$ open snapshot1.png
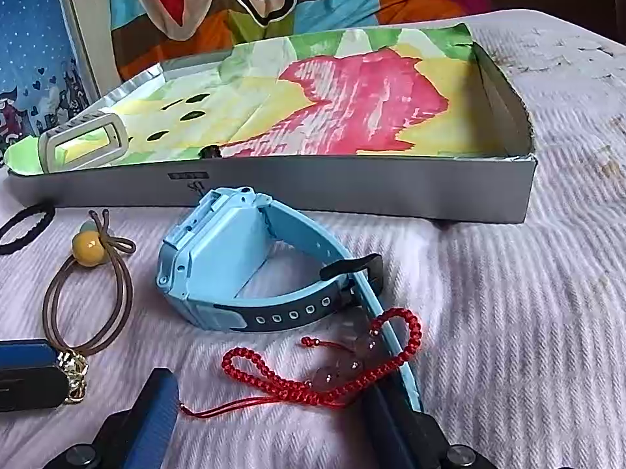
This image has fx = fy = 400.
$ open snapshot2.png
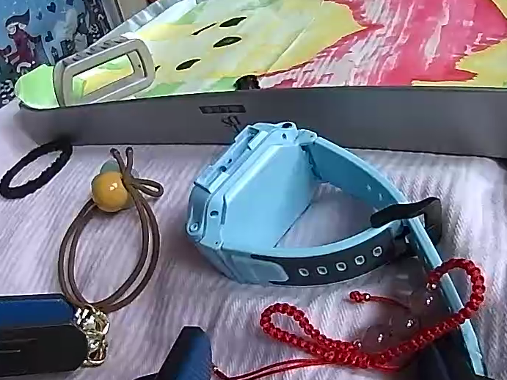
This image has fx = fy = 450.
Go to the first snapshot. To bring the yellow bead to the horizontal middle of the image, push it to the right.
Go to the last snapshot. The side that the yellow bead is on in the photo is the left.
